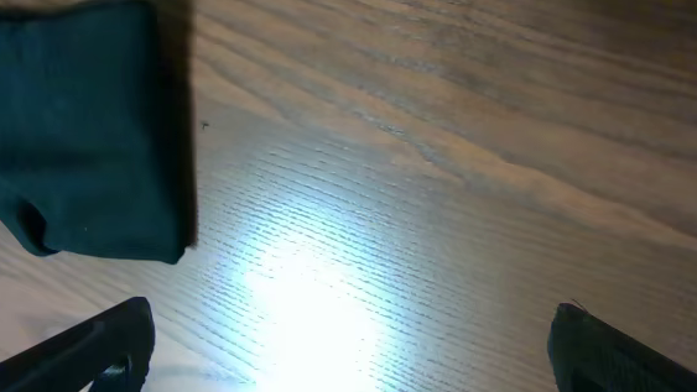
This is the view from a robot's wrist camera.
How distant is pixel (555, 198) from pixel (146, 55), in millimetres? Leave out the unit. -> 245
How distant is pixel (388, 30) from pixel (289, 214), in millimetres? Leave out the unit. -> 123
How distant is pixel (298, 77) from pixel (176, 145), in millimetres? Leave out the unit. -> 91
Quick one: pixel (388, 30) nearer the lens than pixel (289, 214)? True or false? -> true
How much distance separates the camera from pixel (565, 303), in millimetres? Leave out the unit. -> 222
What's the range from the camera to pixel (146, 55), in millimetres? Leave out the unit. -> 233
What depth would a depth sensor at the camera report for pixel (298, 77), in millimetres? Leave out the unit. -> 234
